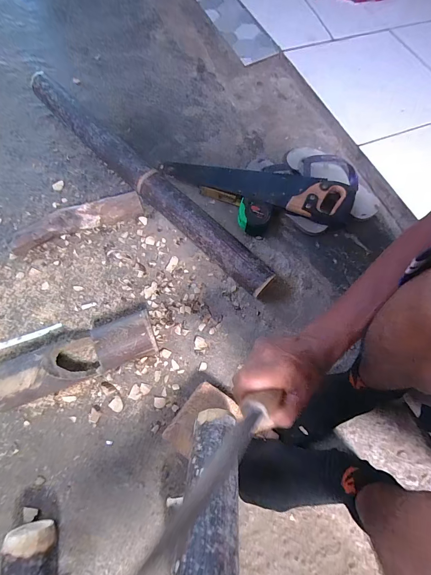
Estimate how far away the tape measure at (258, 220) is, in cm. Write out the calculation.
Edge pixels: (259, 201), (248, 235)
True size ~ 8.4 cm
Size in pixels = sqrt((259 - 248)**2 + (235 - 201)**2) = 36 px
Focal length ~ 290 px
Depth = focal length * true size / size in pixels = 290 * 8.4 / 36 = 67.7 cm
